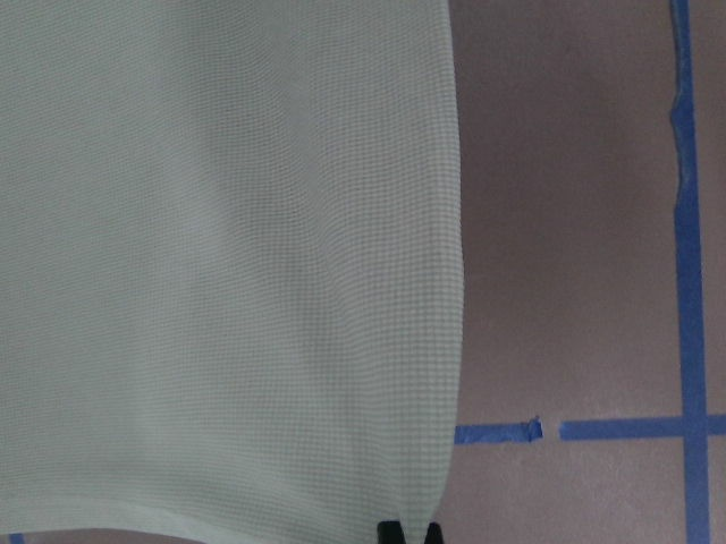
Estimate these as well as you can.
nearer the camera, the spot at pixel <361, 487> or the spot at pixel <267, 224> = the spot at pixel <361, 487>
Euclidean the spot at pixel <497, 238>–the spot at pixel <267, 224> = 10.6cm
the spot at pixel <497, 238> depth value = 24.4cm
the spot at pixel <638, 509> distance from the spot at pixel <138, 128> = 30.4cm
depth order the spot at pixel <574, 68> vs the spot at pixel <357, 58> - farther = the spot at pixel <574, 68>
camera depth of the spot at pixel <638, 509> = 25.1cm
